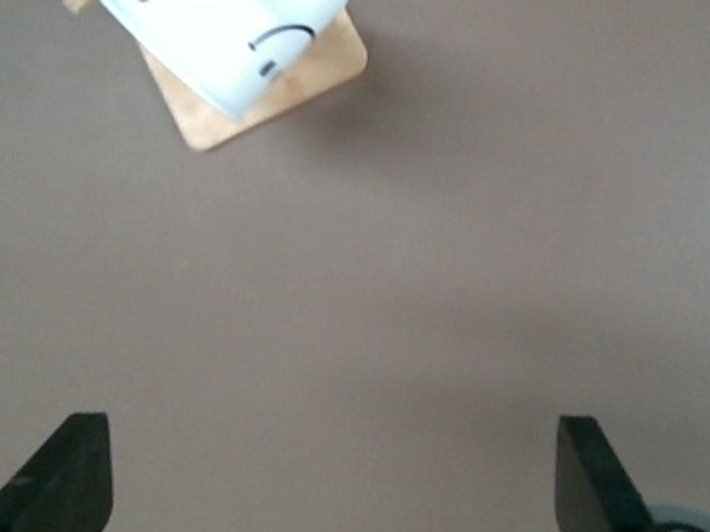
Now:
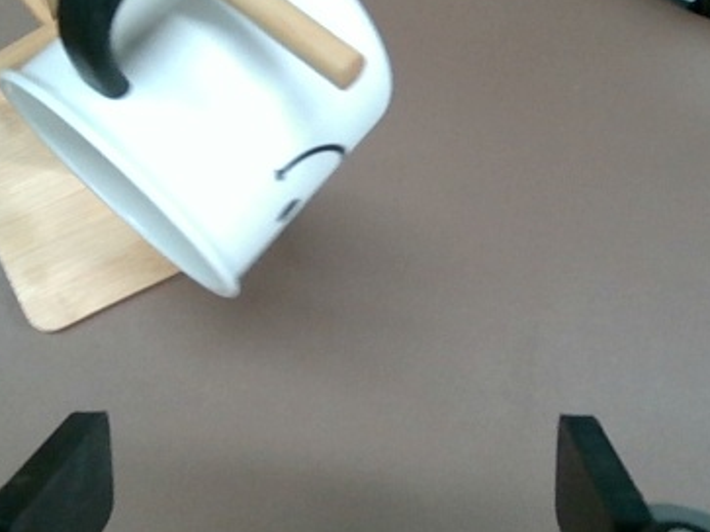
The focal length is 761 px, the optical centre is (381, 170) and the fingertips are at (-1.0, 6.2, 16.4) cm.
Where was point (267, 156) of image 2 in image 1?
[241, 34]
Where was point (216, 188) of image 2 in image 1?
[212, 55]
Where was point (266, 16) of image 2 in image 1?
out of view
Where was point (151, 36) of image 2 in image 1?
out of view
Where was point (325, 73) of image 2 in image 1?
out of view
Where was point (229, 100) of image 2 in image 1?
out of view
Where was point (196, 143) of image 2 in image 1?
[195, 27]
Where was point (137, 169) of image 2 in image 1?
[162, 44]
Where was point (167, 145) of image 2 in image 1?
[177, 29]
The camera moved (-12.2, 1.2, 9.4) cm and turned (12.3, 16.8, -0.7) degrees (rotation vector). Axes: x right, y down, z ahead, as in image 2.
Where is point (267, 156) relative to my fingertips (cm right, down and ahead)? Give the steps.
Match in image 1: (241, 34)
Lens distortion: small
Without the rotation = (241, 34) rotated by (-12.3, -16.8, 0.7) degrees = (-6, 191)
Disparity in x = -6 - 267 = -273 px
Pixels from centre = -6 - 381 = -387 px
Depth = (focal length × move right - pixels from centre × move ahead) / disparity = (761 × (-12.2) - (-387) × 9.4) / (-273) = (-9284.2 - (-3637.8)) / (-273) = -5646.4 / (-273) = 20.7 cm
Right of the camera = (x - centre x) × depth / focal length = (267 - 381) × 20.7 / 761 = -3.1 cm
Down from the camera = (y - centre y) × depth / focal length = (156 - 170) × 20.7 / 761 = -0.4 cm
Offset = (right, down, depth) - fingertips = (-3.1, -0.4, 20.7) - (-1.0, 6.2, 16.4) = (-2.1, -6.6, 4.3) cm
Between the fingers? no
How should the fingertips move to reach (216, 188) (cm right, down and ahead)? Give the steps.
Match in image 1: (212, 55)
Lens distortion: small
Without the rotation = (212, 55) rotated by (-12.3, -16.8, 0.7) degrees = (-43, 213)
Disparity in x = -43 - 216 = -259 px
Pixels from centre = -43 - 381 = -424 px
Depth = (focal length × move right - pixels from centre × move ahead) / disparity = (761 × (-12.2) - (-424) × 9.4) / (-259) = (-9284.2 - (-3985.6)) / (-259) = -5298.6 / (-259) = 20.5 cm
Right of the camera = (x - centre x) × depth / focal length = (216 - 381) × 20.5 / 761 = -4.4 cm
Down from the camera = (y - centre y) × depth / focal length = (188 - 170) × 20.5 / 761 = 0.5 cm
Offset = (right, down, depth) - fingertips = (-4.4, 0.5, 20.5) - (-1.0, 6.2, 16.4) = (-3.4, -5.7, 4.1) cm
Between the fingers? no
